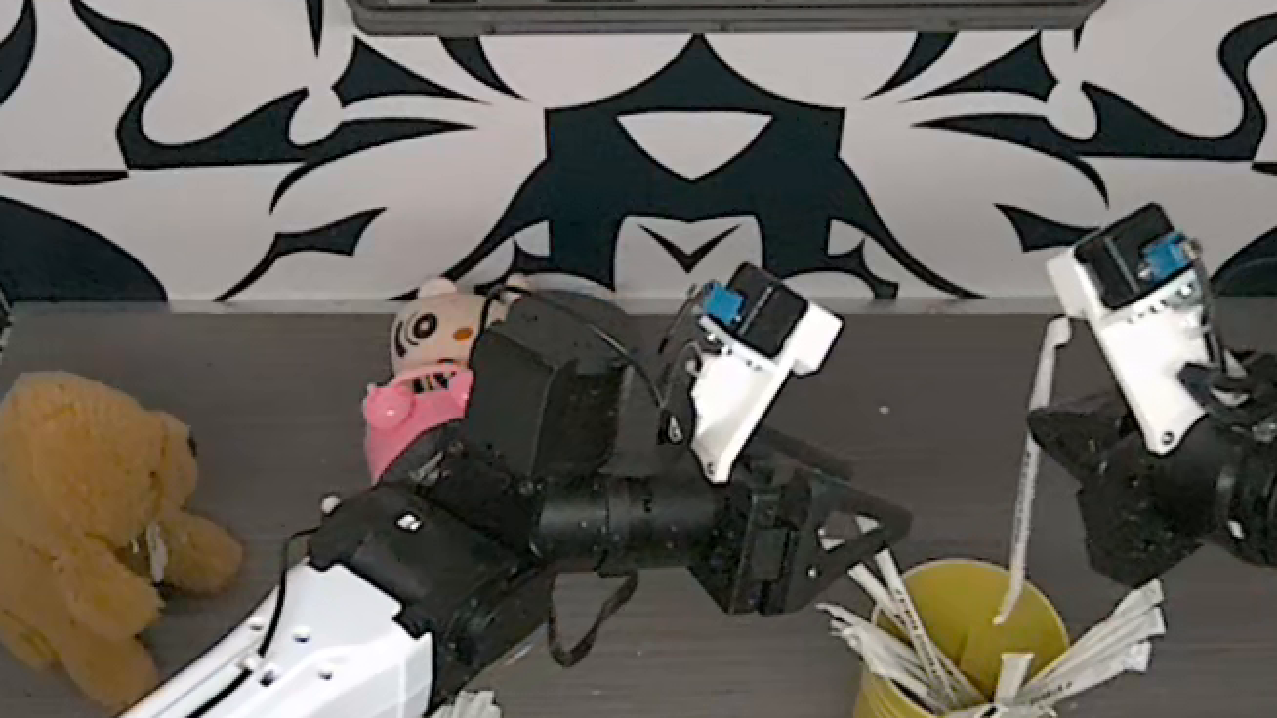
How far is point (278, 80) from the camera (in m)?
1.109
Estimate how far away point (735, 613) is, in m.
0.663
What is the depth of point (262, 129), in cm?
113.4
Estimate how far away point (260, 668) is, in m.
0.521
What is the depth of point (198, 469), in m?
0.944
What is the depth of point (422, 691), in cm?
56.7
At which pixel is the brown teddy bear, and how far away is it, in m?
(79, 523), 0.885 m
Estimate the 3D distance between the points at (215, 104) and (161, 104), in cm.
4.0
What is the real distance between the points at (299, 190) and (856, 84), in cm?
44.3
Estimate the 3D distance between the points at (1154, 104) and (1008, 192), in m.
0.126
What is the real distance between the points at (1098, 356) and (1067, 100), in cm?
59.1
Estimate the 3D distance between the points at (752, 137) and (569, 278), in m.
0.200
